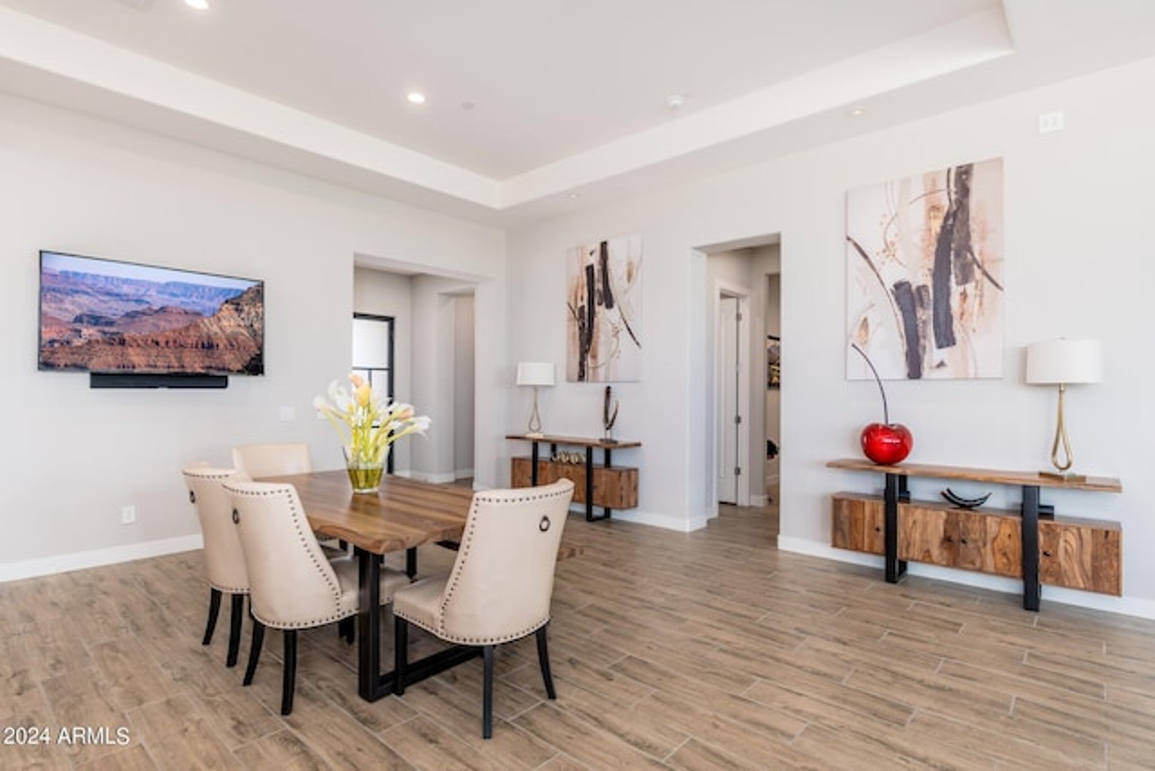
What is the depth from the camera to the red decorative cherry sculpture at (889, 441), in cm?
402.0
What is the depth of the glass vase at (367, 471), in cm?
315.0
